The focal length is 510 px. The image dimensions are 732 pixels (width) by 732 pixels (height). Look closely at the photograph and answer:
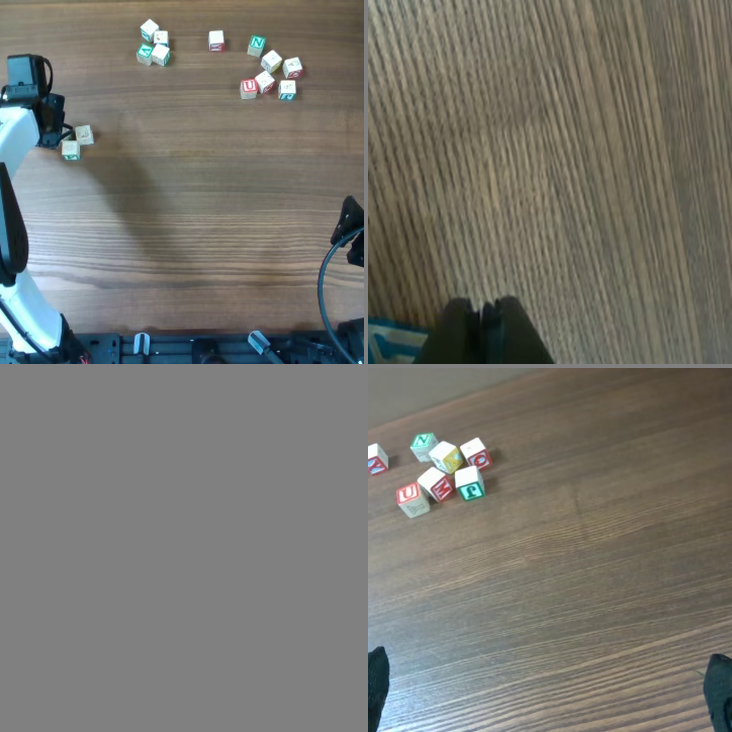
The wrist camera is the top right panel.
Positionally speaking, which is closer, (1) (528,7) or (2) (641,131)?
(1) (528,7)

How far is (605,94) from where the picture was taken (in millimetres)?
127

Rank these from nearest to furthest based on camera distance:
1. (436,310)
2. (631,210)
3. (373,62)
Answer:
(373,62)
(436,310)
(631,210)

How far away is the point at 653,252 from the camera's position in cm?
15.0

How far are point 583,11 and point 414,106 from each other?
4.5cm

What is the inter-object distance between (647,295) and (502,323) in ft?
0.264

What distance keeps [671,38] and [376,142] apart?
0.258ft

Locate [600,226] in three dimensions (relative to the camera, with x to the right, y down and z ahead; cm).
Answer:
(1.3, 1.1, 13.8)

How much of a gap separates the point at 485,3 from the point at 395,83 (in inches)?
1.01

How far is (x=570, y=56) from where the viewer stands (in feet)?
0.394

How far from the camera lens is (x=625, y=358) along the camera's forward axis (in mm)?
156

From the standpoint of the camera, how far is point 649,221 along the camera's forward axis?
5.73 inches

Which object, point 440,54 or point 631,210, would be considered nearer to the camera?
point 440,54

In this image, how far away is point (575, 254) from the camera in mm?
136

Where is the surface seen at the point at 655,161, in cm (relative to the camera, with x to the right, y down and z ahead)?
(2.8, -0.6, 14.1)

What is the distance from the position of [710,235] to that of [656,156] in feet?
0.112

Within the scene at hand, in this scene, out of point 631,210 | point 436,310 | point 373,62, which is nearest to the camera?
point 373,62

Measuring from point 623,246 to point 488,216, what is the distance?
42mm

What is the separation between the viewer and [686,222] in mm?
153

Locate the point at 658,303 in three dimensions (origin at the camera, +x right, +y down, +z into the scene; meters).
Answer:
(0.031, 0.035, 0.156)

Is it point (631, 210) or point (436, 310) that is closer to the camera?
point (436, 310)

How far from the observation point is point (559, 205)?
0.426 feet

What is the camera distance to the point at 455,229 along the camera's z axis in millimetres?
117
